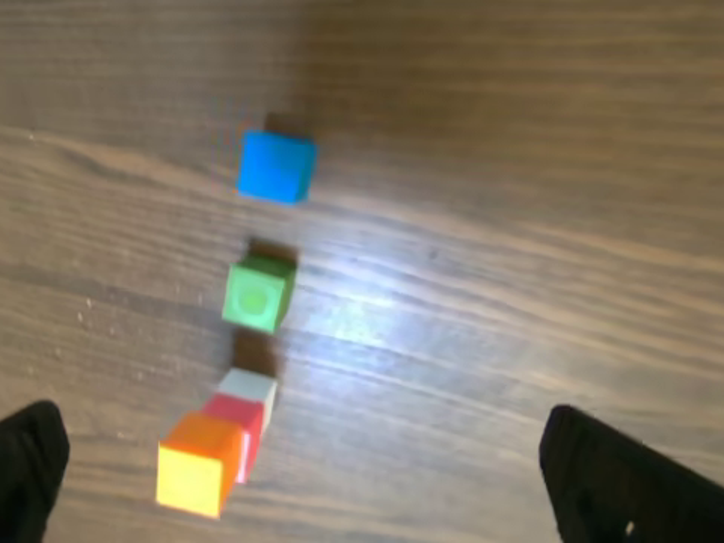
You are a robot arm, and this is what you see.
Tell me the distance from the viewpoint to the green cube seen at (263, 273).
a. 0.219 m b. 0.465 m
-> a
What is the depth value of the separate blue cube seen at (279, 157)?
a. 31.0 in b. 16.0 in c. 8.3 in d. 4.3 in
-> c
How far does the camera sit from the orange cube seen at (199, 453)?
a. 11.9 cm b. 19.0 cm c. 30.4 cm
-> b
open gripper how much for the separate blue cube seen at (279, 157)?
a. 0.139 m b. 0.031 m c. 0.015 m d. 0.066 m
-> b
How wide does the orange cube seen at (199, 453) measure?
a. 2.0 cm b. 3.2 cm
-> b
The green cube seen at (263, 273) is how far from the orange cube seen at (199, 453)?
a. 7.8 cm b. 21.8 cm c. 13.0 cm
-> a
